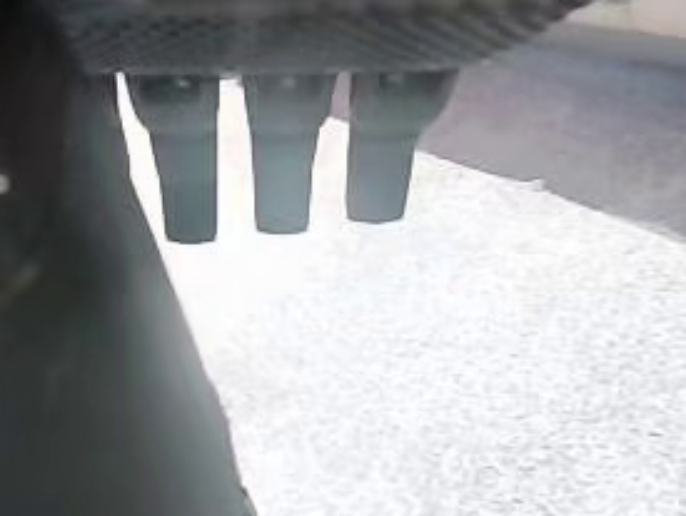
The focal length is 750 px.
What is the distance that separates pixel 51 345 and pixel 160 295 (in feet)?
0.047

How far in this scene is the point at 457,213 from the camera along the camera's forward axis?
691 millimetres

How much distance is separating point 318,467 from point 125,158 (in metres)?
0.488

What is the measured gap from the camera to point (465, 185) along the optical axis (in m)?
0.718

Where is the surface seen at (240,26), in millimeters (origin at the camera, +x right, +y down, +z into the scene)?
(-9, -19, 63)

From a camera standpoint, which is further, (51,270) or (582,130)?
(582,130)

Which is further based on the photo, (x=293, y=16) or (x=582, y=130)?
(x=582, y=130)

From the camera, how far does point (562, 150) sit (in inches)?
28.12

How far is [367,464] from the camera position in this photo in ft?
1.703

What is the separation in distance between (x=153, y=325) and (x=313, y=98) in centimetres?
5.9

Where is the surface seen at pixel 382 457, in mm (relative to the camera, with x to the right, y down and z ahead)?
(26, 138, 521)

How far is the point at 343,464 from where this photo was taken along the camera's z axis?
1.722 feet

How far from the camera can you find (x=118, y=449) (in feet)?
0.212

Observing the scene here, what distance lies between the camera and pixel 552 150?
0.719 meters

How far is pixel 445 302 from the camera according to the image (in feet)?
2.012

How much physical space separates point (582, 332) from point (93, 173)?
529 mm

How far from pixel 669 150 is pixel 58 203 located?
2.244 ft

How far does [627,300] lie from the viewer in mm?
565

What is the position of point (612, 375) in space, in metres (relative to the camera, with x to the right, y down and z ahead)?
(0.171, 0.077, 0.521)

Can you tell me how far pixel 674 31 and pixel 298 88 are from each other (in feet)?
1.910
